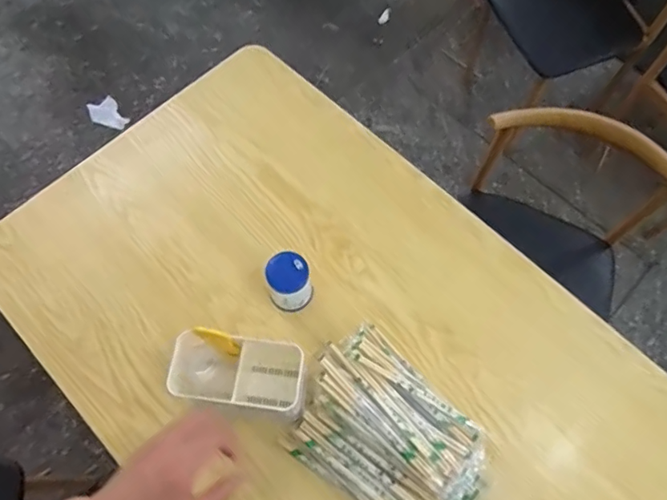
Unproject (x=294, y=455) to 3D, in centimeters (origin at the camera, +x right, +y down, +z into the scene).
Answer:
(-4.9, 25.9, 66.6)

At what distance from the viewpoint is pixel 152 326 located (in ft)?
2.428

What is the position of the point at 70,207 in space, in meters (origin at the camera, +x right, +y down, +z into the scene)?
(-0.394, -0.063, 0.792)

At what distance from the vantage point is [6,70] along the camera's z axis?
5.629ft

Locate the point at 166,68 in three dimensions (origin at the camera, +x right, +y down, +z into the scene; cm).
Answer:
(-56.4, -61.2, 178.3)

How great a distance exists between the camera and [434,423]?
2.176ft

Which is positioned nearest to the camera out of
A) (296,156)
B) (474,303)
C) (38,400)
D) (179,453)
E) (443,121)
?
(179,453)

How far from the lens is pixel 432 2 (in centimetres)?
179.1

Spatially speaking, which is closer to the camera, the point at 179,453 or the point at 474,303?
the point at 179,453

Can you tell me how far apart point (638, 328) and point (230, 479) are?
1.334 meters

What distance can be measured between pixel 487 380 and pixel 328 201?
34.5 centimetres

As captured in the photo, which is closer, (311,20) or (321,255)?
(321,255)

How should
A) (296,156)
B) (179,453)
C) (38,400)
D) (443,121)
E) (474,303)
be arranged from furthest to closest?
(443,121), (38,400), (296,156), (474,303), (179,453)

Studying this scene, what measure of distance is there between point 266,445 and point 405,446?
0.174 m

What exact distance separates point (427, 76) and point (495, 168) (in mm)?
382

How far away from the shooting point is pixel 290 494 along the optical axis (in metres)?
0.656

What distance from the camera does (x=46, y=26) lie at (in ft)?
5.776

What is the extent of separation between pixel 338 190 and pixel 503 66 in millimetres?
1178

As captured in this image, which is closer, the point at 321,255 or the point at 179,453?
the point at 179,453

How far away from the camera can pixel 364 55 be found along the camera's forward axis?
1.776 meters

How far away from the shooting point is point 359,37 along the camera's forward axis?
70.23 inches

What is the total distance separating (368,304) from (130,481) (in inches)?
15.36

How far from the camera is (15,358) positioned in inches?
53.01
